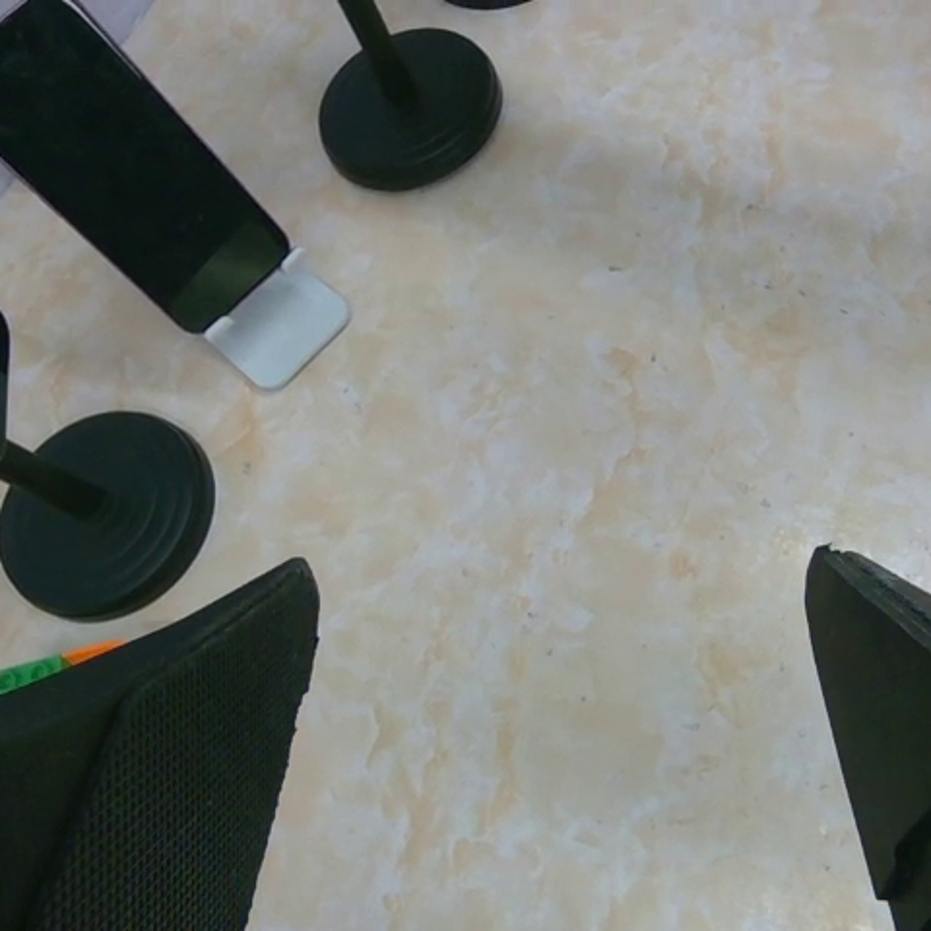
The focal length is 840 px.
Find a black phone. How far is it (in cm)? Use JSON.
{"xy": [47, 92], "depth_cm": 35.5}
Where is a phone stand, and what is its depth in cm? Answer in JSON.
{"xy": [412, 96], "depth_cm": 49.5}
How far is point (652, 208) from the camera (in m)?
0.471
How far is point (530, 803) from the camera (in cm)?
36.2
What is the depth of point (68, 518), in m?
0.423
